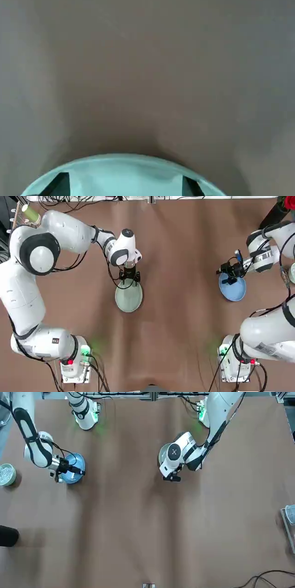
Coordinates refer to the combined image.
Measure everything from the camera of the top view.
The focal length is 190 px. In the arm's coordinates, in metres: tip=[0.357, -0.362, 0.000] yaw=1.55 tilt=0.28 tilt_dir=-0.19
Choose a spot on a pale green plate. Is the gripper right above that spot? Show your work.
Pale green plate: at (124, 178)
Spot straight below the gripper: (127, 176)
Offset right in the image ≈ -0.002 m
Offset up in the image ≈ 0.002 m
Image right, in the arm's axes = (cos(yaw), sin(yaw)) = (cos(1.55), sin(1.55)) = (0.021, 1.000)
Image up, in the arm's axes = (-sin(yaw), cos(yaw)) = (-1.000, 0.021)
Move = offset right × image right + offset up × image up = -0.002 × (0.021, 1.000) + 0.002 × (-1.000, 0.021) = (-0.002, -0.002) m
New position = tip + move = (0.357, -0.362) + (-0.002, -0.002) = (0.355, -0.364) m
Distance to move = √((-0.002)² + (-0.002)²) = 0.003 m
Lined up (within 0.02 m)? 0.003 < 0.02, so yes
